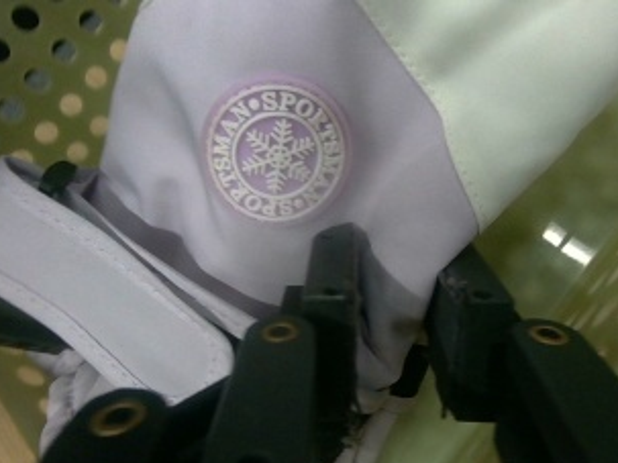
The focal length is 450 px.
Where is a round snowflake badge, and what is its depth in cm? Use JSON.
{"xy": [276, 151], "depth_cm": 8.8}
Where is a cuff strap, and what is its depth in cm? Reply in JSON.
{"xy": [86, 284], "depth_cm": 8.7}
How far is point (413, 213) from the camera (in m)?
0.087
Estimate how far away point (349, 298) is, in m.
0.073
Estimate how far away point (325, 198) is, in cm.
9.1
